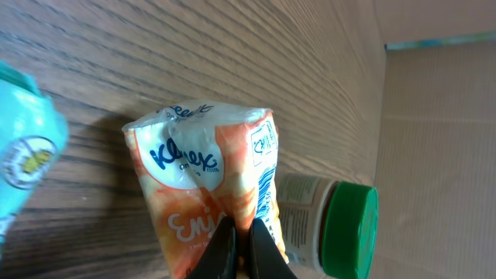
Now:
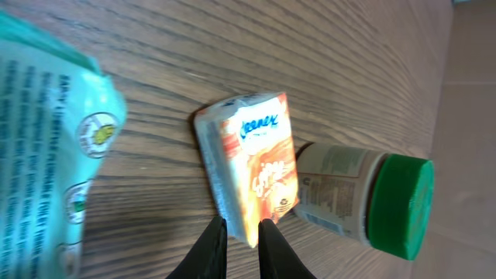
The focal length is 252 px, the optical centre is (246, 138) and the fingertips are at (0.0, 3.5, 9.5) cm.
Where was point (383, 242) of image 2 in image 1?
[335, 268]
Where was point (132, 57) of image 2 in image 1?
[80, 78]
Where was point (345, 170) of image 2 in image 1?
[299, 198]
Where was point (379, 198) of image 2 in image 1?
[331, 225]
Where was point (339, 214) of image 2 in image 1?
[294, 242]
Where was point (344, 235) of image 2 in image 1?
[299, 263]
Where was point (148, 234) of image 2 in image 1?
[85, 275]
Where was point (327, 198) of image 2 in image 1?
[283, 225]
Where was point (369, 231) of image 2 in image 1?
[322, 258]
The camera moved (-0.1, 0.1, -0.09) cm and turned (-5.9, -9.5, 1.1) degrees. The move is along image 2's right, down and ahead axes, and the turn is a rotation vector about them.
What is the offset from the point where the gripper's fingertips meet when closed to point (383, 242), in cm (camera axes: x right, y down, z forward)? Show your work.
Same point in image 1: (335, 268)
Lens distortion: small
Without the rotation = (335, 268) rotated by (5.9, 9.5, -1.1) degrees = (382, 243)
Parallax in x = 382 - 383 = -1 px, too small to triangulate
Depth ≈ 15.1 cm
Right of the camera = (x - centre x) × depth / focal length = (383 - 246) × 15.1 / 252 = 8.2 cm
Down from the camera = (y - centre y) × depth / focal length = (242 - 138) × 15.1 / 252 = 6.2 cm
From the fingertips = (right, down, depth) - fingertips = (8.2, 6.2, 15.1) - (0.0, 3.5, 9.5) = (8.2, 2.7, 5.6) cm
If I closed now, would that point be between the fingertips? no
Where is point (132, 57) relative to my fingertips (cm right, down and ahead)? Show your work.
Same point in image 1: (80, 78)
Lens distortion: small
Without the rotation = (80, 78) rotated by (5.9, 9.5, -1.1) degrees = (130, 59)
Parallax in x = 130 - 132 = -2 px, too small to triangulate
Depth ≈ 10.5 cm
Right of the camera = (x - centre x) × depth / focal length = (132 - 246) × 10.5 / 252 = -4.8 cm
Down from the camera = (y - centre y) × depth / focal length = (57 - 138) × 10.5 / 252 = -3.4 cm
From the fingertips = (right, down, depth) - fingertips = (-4.8, -3.4, 10.5) - (0.0, 3.5, 9.5) = (-4.8, -6.9, 1.0) cm
If I closed now, would that point be between the fingertips? no
